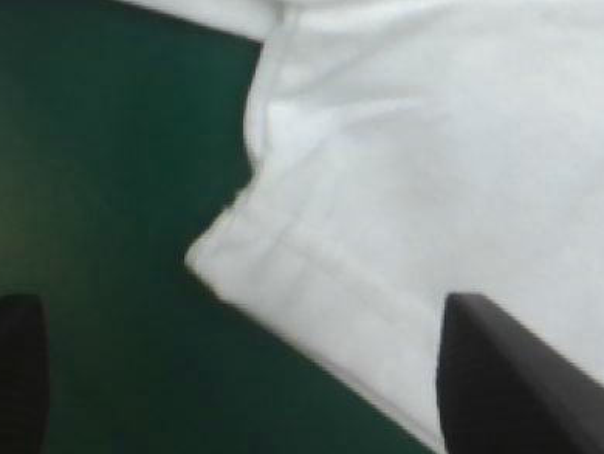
Is it point <24, 165> or point <584, 299> that's farther from the camera?
point <584, 299>

From where this photo was taken, how far away is point <50, 149> (mm)?
approx. 153 millimetres

From this vantage point, how far off is point <253, 244> (mm)?
approx. 162 millimetres

What is the direct line distance between point <406, 25> and point <381, 152> (mm)?
approx. 26 millimetres

What's the depth to point <538, 79> (mm)?
approx. 157 millimetres

Can you tell how far point <406, 25> is from the camera (mm)?
approx. 149 millimetres

Tell me the distance from the camera to point <381, 152>. (in mm)
approx. 158 millimetres

